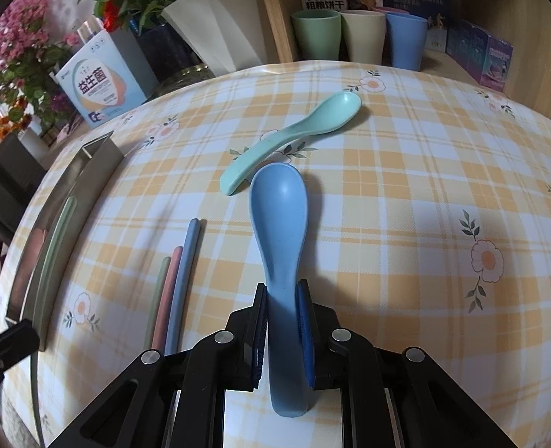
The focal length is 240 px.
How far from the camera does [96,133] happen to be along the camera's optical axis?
39.4 cm

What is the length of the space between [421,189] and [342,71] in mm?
199

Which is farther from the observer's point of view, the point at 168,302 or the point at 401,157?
the point at 401,157

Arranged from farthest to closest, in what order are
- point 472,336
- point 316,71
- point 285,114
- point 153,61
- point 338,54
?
point 153,61
point 338,54
point 316,71
point 285,114
point 472,336

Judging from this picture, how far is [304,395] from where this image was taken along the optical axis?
0.294 feet

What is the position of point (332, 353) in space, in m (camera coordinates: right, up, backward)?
(0.019, -0.044, -0.072)

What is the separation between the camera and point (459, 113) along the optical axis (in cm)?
18.6

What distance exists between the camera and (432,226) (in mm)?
130

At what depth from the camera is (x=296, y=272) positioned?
0.394ft

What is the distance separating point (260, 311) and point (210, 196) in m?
0.113

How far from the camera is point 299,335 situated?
100mm

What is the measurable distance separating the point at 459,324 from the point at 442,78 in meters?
0.333

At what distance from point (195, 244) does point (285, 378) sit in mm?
105

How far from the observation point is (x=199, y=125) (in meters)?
0.253

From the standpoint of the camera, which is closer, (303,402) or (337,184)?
(303,402)

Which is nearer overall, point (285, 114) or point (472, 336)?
point (472, 336)

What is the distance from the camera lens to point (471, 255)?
112 mm

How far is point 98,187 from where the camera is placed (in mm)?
232

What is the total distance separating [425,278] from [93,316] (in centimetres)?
24.6

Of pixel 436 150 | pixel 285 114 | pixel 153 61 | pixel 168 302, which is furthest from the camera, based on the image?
pixel 153 61

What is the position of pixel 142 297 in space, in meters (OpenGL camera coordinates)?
(-0.096, -0.051, -0.146)

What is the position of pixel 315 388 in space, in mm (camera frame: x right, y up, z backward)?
(13, -53, -63)

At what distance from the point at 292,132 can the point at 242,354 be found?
16.1 cm
